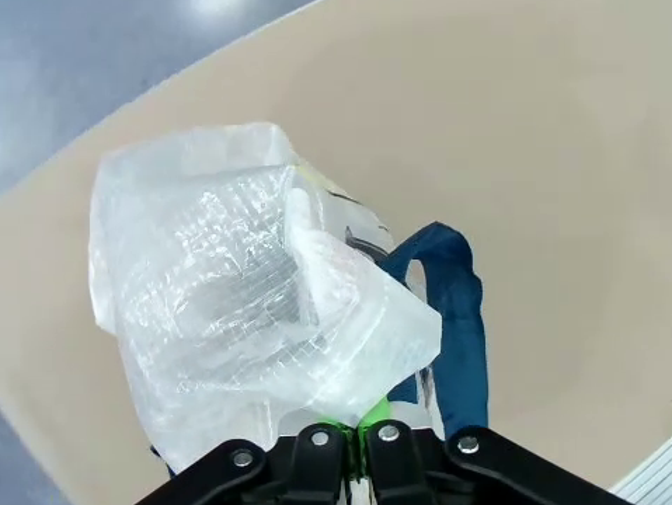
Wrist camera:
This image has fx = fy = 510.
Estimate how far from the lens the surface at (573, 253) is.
44.3 centimeters.
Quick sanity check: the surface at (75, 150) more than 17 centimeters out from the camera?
Yes.
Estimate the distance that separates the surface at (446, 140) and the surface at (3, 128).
130.7 centimeters.
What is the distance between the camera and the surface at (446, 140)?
41.7 centimeters.
